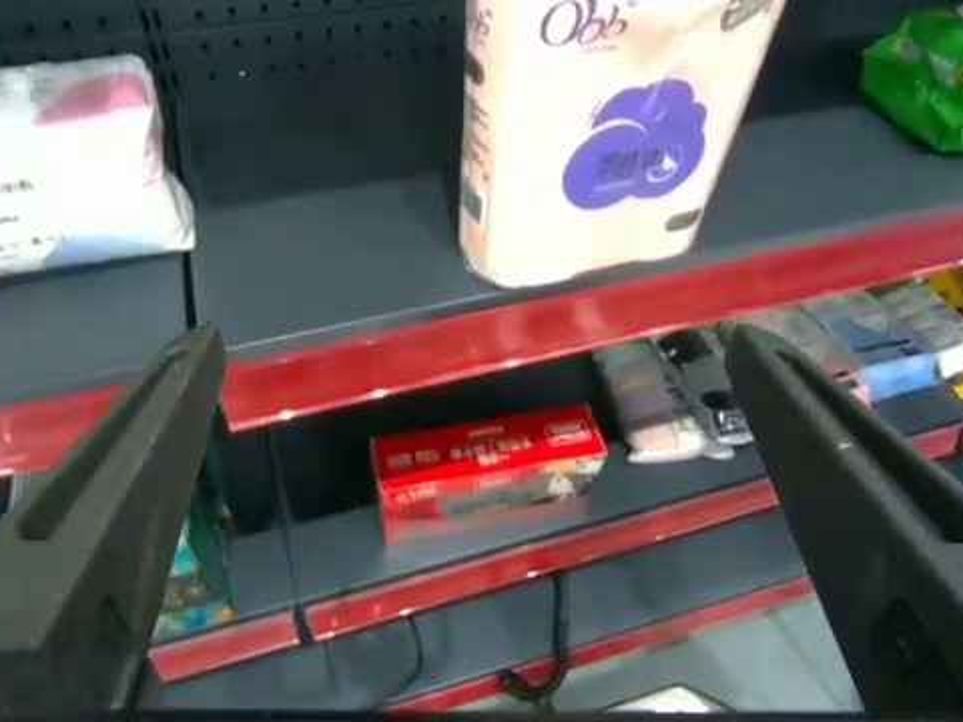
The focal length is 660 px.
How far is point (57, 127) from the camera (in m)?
0.336
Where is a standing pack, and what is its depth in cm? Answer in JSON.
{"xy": [612, 131], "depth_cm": 33.7}
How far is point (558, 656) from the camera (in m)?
1.028
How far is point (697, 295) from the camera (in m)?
0.433
